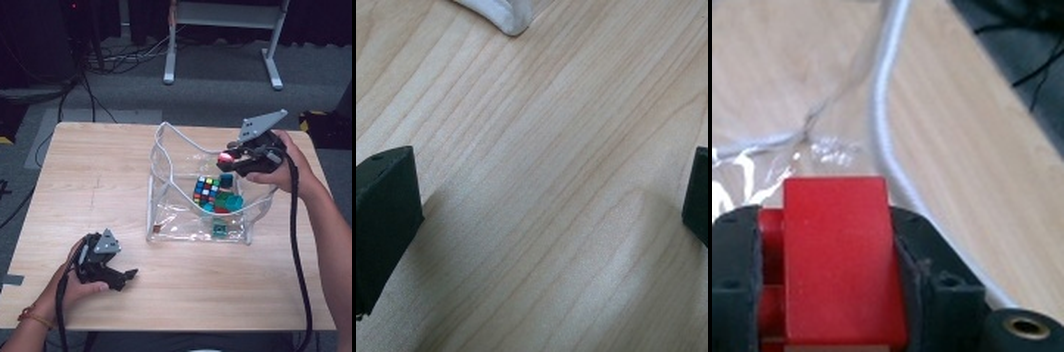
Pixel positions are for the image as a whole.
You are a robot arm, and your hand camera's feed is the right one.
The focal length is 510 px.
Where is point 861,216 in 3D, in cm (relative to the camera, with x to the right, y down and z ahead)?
(-0.5, 0.8, 9.4)

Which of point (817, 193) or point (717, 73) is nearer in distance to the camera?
point (817, 193)

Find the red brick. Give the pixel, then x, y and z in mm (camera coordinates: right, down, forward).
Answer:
[837,269], at (-9, 16, 86)

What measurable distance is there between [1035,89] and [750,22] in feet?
4.243

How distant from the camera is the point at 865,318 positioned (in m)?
0.081

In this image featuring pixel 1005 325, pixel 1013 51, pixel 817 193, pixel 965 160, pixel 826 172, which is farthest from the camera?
pixel 1013 51

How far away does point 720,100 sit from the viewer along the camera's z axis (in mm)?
359

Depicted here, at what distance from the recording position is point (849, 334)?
0.079 metres

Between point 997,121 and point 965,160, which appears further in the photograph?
point 997,121

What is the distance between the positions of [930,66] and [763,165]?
0.187m

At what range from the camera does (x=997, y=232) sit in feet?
1.285

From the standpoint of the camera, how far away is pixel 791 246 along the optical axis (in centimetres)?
8.7

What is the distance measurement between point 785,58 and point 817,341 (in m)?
0.354

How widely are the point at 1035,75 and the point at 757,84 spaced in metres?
1.349

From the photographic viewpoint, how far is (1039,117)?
1.531 meters

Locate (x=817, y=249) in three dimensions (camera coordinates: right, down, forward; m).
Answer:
(-0.012, 0.013, 0.088)

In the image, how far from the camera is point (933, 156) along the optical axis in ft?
1.333

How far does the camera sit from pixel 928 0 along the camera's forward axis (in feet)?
1.659
